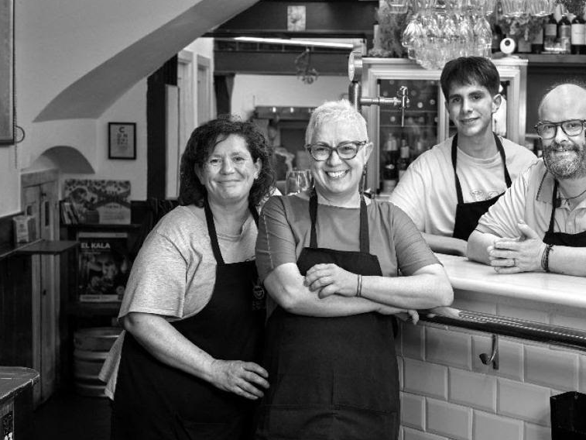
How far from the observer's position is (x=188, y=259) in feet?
9.79

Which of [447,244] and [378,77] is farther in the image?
[378,77]

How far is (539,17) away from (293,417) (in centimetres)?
431

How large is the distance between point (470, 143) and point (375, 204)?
1364 mm

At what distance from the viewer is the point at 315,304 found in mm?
2677

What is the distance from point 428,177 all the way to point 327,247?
4.59 feet

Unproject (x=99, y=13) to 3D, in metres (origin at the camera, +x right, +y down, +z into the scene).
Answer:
(-1.23, -1.31, 7.12)

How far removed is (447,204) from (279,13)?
634cm

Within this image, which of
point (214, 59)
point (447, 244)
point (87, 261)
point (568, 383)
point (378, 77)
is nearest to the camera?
point (568, 383)

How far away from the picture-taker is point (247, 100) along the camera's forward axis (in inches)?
795

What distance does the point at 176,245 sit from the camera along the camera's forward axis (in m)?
2.98

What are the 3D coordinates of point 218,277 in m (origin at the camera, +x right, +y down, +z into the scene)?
(-0.20, 0.15, 2.98)

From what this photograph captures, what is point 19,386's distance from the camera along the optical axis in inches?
101

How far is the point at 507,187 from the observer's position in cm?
403

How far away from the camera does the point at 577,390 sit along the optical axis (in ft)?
8.96

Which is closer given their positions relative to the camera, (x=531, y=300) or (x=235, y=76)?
(x=531, y=300)

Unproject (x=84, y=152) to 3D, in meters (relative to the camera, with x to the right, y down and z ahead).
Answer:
(-1.50, -0.48, 8.07)

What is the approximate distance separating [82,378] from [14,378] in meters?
4.96

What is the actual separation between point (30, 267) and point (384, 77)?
2451 millimetres

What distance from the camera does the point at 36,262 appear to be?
712 cm

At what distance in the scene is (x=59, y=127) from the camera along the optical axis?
756 centimetres

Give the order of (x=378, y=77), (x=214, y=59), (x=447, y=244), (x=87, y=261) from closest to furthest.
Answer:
(x=447, y=244) → (x=378, y=77) → (x=87, y=261) → (x=214, y=59)
